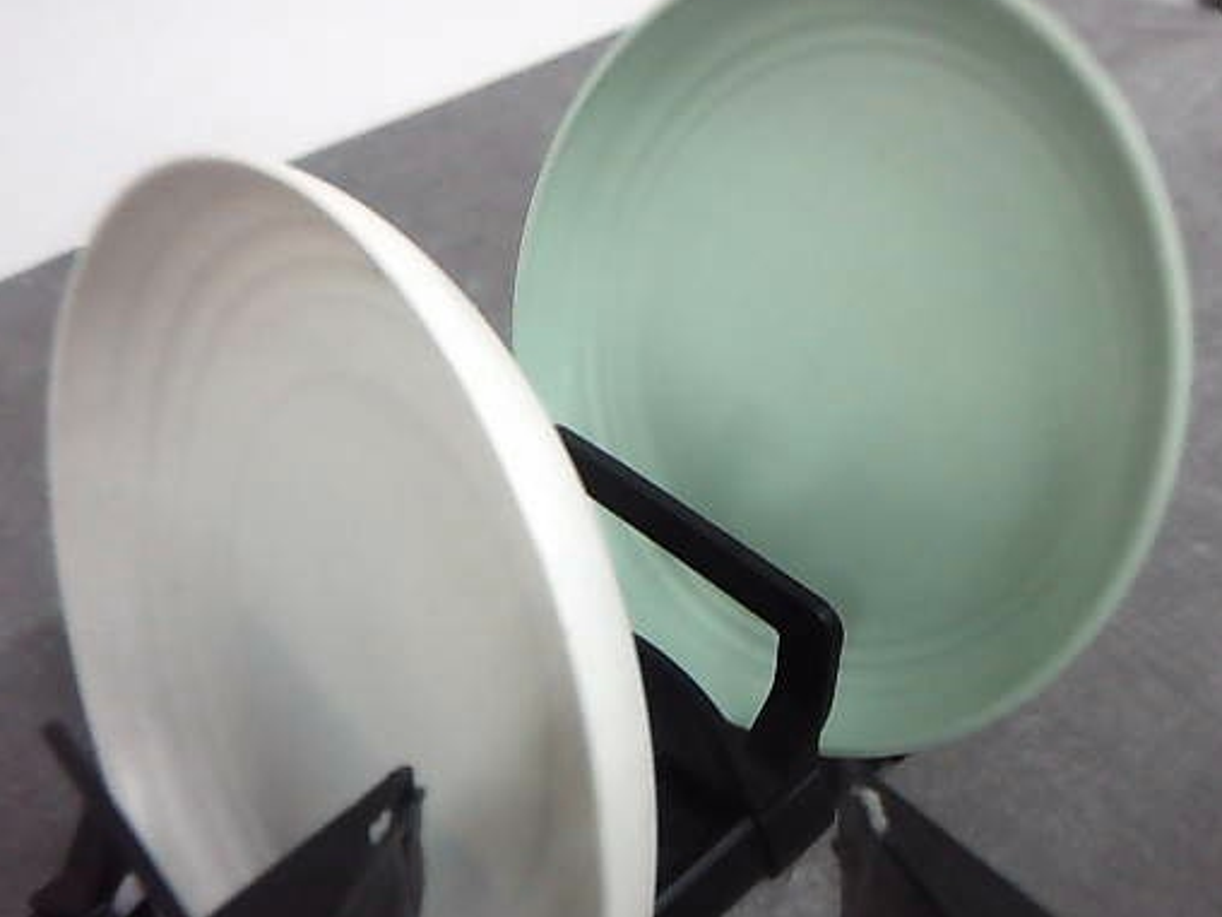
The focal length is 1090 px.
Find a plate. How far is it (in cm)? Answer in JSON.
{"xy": [850, 273], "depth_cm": 28.8}
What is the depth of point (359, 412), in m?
0.216
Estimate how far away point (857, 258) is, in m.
0.285
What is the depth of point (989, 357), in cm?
26.5
